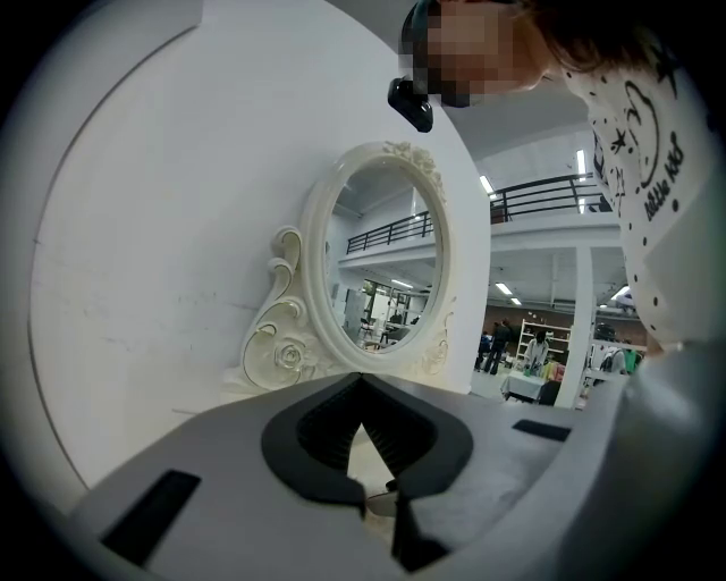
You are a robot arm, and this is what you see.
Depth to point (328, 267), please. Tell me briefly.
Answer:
In this image, the depth of point (328, 267) is roughly 35.4 cm.
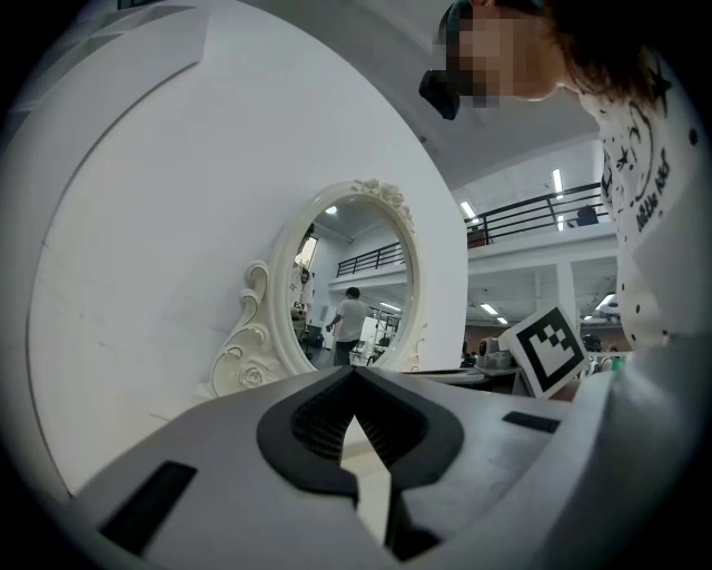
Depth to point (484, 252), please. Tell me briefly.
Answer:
In this image, the depth of point (484, 252) is roughly 252.1 cm.
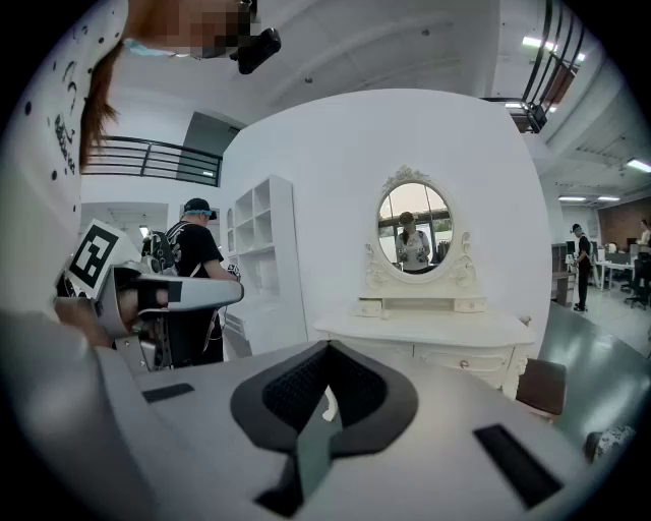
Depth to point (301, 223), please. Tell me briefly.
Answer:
In this image, the depth of point (301, 223) is roughly 137.8 cm.
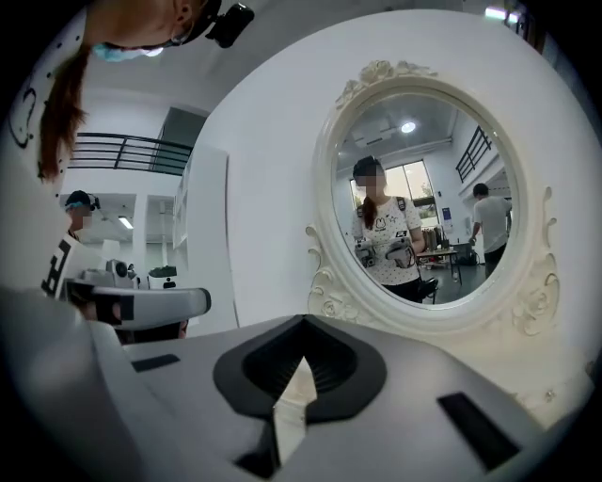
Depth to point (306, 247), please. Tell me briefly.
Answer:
In this image, the depth of point (306, 247) is roughly 46.3 cm.
